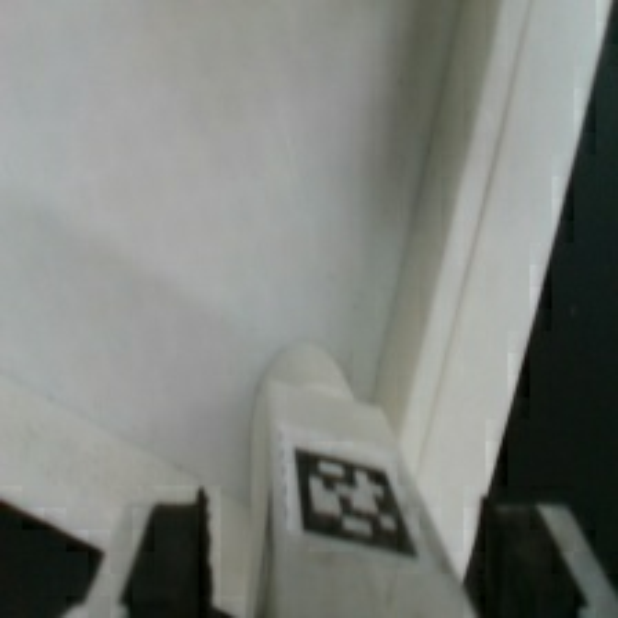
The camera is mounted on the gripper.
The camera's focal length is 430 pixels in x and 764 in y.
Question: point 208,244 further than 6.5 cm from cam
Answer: Yes

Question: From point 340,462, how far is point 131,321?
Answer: Around 7.5 cm, point to point.

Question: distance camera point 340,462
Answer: Somewhere near 8.5 cm.

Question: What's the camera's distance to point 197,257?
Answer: The camera is 13.0 cm from point 197,257.

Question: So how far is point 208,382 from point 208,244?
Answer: They're about 2.4 cm apart.

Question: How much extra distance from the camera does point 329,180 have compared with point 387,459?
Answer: 4.8 cm.

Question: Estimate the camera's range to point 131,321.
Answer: Approximately 12.9 cm.

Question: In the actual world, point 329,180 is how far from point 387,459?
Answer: Just about 6.2 cm.

